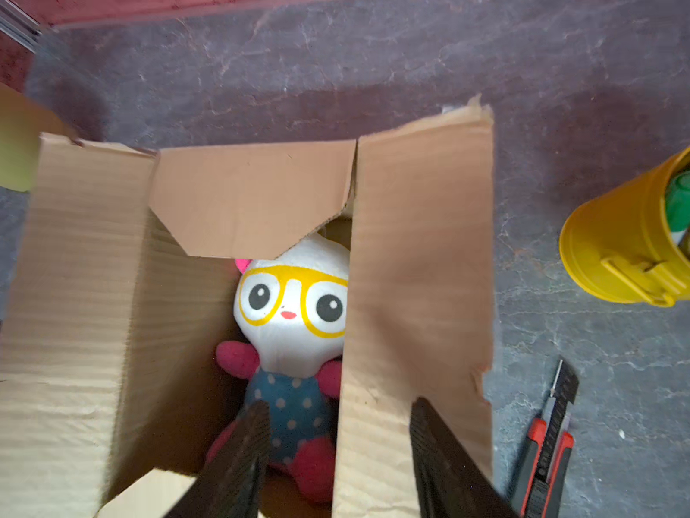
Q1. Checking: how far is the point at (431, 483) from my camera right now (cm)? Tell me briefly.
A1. Depth: 8.1 centimeters.

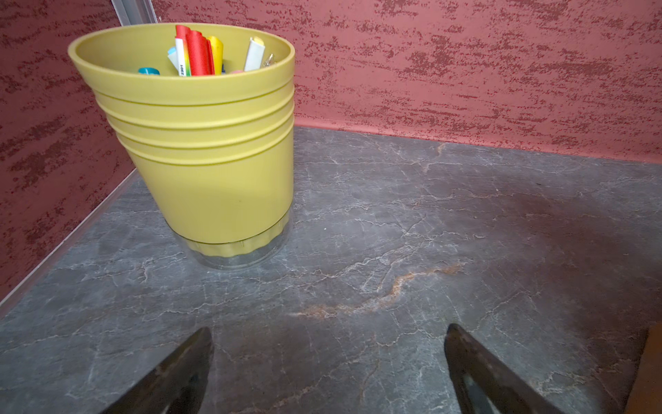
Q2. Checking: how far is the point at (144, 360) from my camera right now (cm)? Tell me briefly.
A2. Depth: 16.1 centimeters.

